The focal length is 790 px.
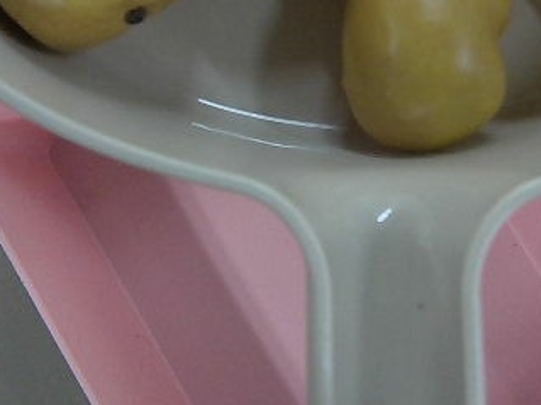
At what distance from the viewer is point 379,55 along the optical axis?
0.479 feet

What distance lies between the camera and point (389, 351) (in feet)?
0.408

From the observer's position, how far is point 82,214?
482 mm

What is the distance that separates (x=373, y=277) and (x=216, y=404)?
1.207 feet

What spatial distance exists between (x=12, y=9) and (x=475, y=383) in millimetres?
105

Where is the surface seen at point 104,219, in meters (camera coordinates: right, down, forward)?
(-0.098, 0.009, 0.482)

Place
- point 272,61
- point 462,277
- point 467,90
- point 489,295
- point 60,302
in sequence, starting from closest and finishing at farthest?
point 462,277 → point 467,90 → point 272,61 → point 60,302 → point 489,295

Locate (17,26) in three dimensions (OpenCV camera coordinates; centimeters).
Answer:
(-4.9, -3.5, 15.6)

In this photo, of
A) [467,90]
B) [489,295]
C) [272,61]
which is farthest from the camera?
[489,295]

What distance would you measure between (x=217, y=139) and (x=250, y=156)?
0.014 m

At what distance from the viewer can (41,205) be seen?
43.5cm

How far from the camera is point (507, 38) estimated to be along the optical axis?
173 millimetres

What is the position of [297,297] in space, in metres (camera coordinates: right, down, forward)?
(0.016, 0.056, 0.473)

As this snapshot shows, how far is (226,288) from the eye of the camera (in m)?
0.477

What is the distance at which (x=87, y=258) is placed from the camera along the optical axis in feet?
1.486

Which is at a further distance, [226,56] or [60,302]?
[60,302]

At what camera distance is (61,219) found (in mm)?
450

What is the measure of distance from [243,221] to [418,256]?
1.160 feet

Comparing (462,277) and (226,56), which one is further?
(226,56)

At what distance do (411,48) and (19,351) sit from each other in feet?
1.344

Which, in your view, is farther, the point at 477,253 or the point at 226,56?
the point at 226,56

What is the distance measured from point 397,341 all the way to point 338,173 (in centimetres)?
3.0

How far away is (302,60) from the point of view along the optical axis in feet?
0.562
